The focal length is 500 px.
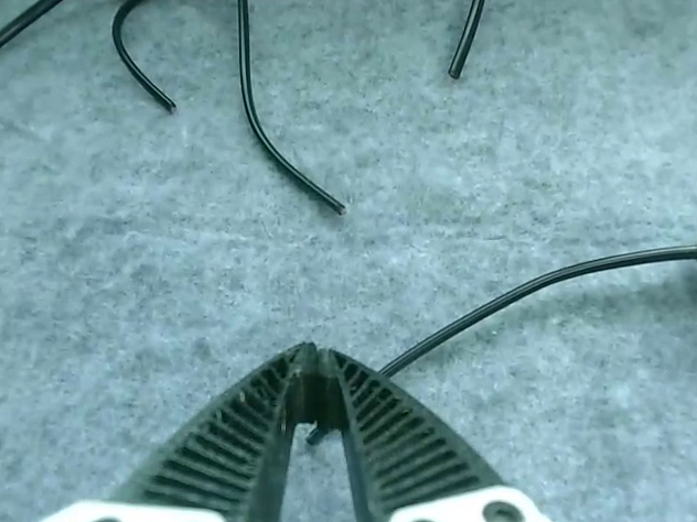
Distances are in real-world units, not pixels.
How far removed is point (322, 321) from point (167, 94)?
12.2 cm

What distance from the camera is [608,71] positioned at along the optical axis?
19.7 centimetres

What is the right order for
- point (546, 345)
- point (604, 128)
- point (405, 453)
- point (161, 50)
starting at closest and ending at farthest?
point (405, 453)
point (546, 345)
point (604, 128)
point (161, 50)

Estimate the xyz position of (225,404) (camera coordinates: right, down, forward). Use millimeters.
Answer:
(-24, 28, 96)

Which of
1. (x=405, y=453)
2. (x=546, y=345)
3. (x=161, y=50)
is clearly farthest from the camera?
(x=161, y=50)

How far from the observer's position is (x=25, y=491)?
5.73 inches

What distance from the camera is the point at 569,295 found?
0.517ft

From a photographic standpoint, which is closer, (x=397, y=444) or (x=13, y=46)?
(x=397, y=444)

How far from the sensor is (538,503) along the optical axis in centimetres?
13.3

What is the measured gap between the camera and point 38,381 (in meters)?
0.16

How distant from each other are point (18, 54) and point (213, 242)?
0.14 m

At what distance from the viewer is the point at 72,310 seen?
0.557 ft

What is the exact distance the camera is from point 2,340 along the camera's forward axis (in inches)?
6.57

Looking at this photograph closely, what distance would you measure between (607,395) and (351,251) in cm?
9.0

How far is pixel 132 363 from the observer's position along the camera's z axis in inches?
6.29

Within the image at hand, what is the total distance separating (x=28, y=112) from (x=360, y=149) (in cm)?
14.1

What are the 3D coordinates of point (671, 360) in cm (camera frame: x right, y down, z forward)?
(9.6, 3.0, 14.6)

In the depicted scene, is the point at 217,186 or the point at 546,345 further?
the point at 217,186

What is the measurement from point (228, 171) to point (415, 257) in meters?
0.08

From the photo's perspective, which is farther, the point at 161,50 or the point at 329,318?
the point at 161,50

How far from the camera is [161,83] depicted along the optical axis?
21.3 cm

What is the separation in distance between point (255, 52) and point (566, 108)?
131mm

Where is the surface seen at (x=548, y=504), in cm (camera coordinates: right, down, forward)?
(5.4, 6.6, 13.3)
